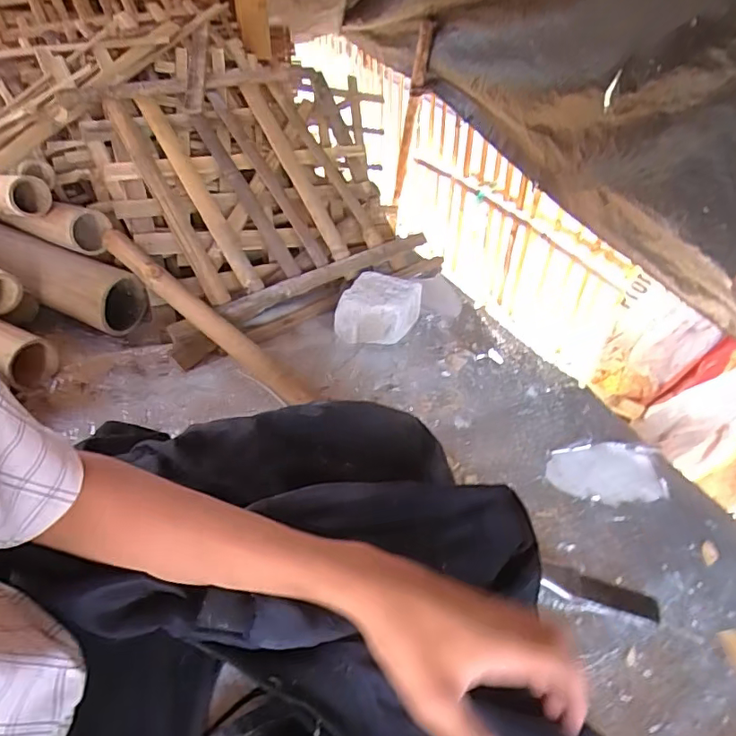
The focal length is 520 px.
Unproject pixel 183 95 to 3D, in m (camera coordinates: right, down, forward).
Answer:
(-0.346, -0.511, 0.975)

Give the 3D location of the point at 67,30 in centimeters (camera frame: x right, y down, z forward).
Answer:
(-63.2, -70.9, 109.5)

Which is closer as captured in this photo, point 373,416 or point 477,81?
point 373,416

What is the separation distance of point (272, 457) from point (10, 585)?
0.737ft

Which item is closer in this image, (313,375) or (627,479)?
(627,479)

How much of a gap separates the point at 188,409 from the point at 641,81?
111.8cm

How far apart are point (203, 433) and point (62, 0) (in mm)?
1135

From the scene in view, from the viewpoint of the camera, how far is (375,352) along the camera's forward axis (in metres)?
0.89

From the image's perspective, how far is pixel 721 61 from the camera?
3.089 ft

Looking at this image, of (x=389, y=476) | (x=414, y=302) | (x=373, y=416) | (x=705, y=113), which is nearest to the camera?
(x=389, y=476)

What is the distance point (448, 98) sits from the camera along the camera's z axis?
2149 mm

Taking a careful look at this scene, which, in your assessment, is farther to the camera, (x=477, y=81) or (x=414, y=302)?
(x=477, y=81)

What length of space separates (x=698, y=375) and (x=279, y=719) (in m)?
1.13

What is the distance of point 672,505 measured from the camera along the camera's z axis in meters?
0.69

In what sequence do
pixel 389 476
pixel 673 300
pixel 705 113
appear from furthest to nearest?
1. pixel 673 300
2. pixel 705 113
3. pixel 389 476

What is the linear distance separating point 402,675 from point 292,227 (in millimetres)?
848

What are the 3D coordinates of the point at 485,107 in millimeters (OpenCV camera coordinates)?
(396, -874, 1749)

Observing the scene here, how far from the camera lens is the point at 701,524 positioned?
666 millimetres

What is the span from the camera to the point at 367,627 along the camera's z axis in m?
0.34

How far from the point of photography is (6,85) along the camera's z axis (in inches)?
39.77

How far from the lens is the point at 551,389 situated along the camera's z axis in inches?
33.79

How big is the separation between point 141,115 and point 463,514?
35.86 inches

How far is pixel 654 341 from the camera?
1.29 m
